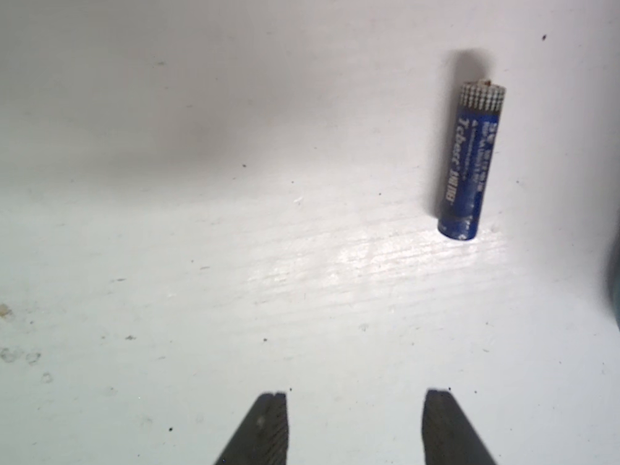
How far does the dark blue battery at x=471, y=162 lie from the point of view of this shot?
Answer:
Around 12.7 cm
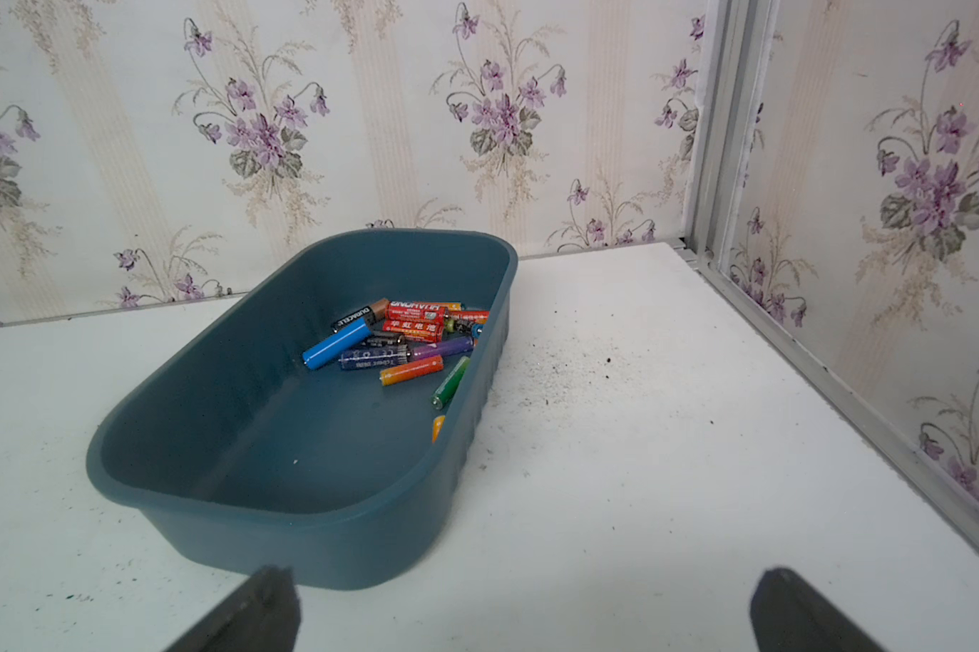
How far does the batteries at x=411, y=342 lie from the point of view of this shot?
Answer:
Around 36.0 cm
